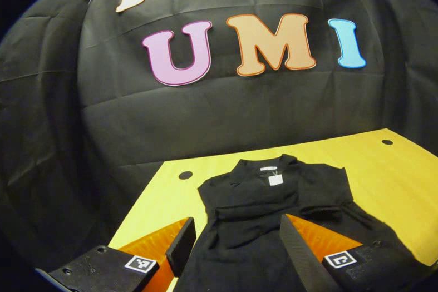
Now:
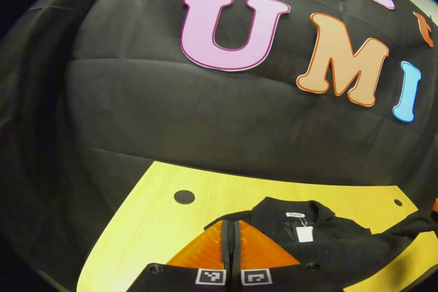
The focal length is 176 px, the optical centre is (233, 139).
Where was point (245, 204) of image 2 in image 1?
[230, 168]
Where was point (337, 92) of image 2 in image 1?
[274, 67]
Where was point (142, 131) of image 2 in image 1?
[151, 141]
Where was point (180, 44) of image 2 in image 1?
[153, 76]
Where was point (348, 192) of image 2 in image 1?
[327, 144]
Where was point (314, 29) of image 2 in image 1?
[233, 30]
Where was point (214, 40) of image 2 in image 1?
[173, 65]
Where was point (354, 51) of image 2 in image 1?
[273, 32]
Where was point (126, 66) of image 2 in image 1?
[124, 101]
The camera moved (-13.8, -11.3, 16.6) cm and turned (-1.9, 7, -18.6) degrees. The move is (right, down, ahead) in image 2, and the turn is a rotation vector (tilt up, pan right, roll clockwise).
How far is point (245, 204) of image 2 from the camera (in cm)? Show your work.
Match in image 1: (230, 168)
Lens distortion: too large to triangulate
Estimated depth ≈ 40.1 cm
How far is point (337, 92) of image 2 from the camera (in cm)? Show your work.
Match in image 1: (274, 67)
Lens distortion: too large to triangulate
Estimated depth ≈ 45.7 cm
